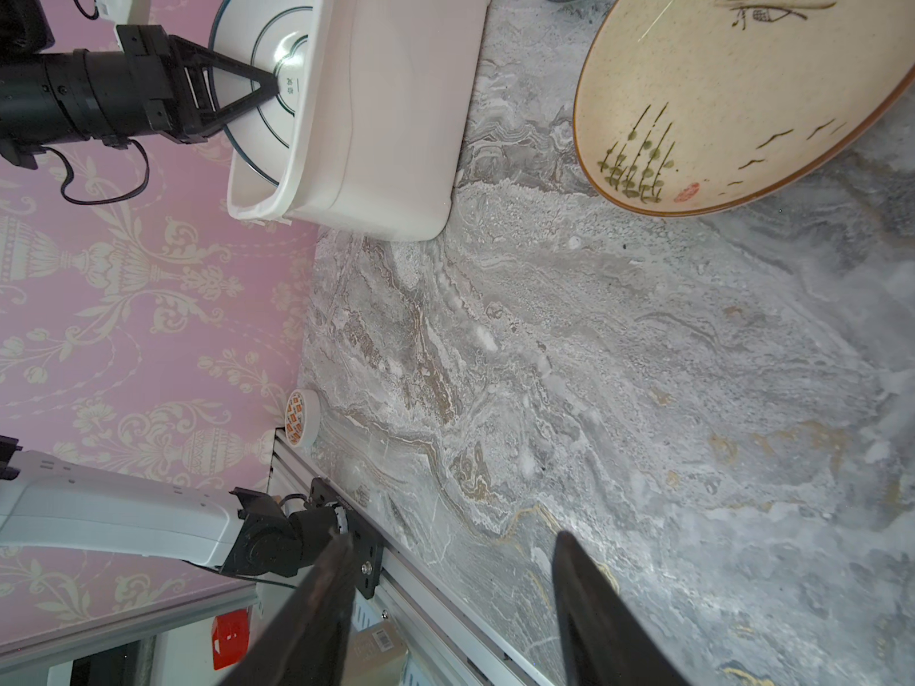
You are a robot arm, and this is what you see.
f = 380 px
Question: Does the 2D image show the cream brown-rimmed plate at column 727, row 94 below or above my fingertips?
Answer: above

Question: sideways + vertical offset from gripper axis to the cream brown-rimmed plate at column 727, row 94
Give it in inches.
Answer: right: 6.7 in, up: 4.2 in

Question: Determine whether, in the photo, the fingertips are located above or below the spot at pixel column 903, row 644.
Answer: above

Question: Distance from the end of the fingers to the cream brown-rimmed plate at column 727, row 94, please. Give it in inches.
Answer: 11.5 in

